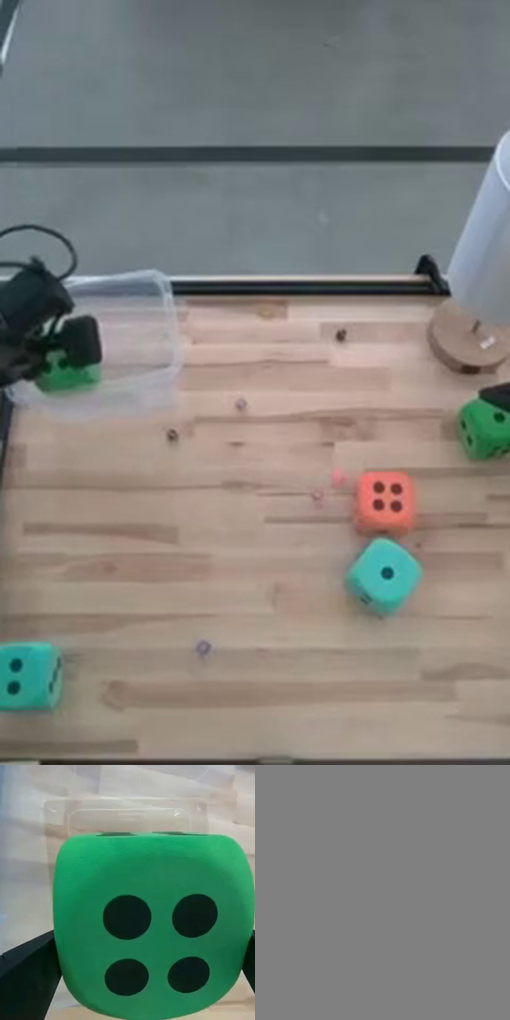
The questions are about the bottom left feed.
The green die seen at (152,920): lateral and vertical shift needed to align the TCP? left: 0.3 centimeters, up: 1.9 centimeters
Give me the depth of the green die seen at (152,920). approx. 8.1 centimeters
